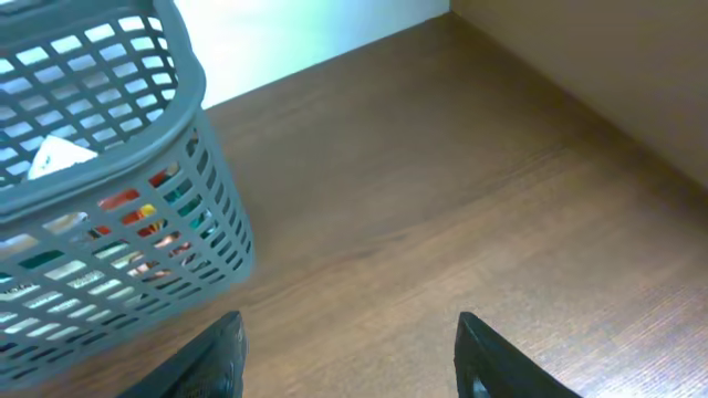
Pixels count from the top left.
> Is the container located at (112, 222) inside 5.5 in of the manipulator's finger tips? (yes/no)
no
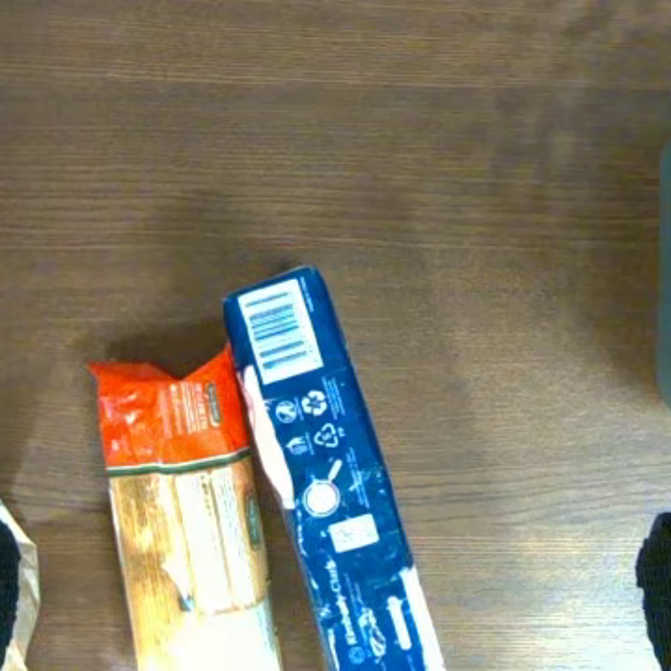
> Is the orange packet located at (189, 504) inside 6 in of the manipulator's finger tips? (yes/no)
no
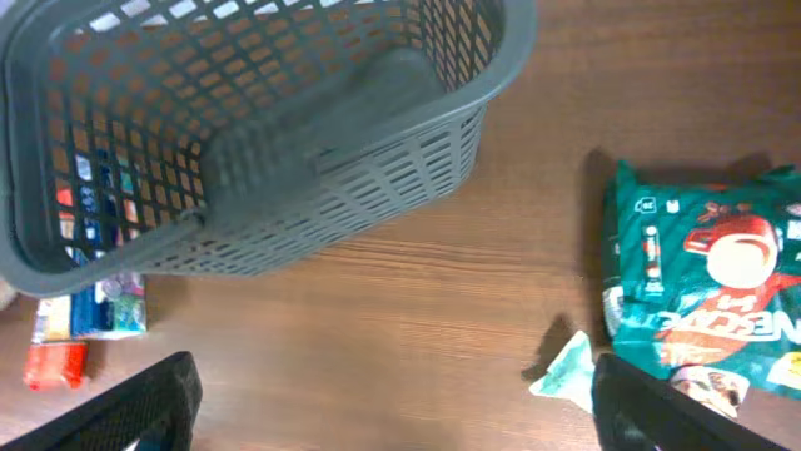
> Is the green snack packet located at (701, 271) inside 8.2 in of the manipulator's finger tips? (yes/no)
no
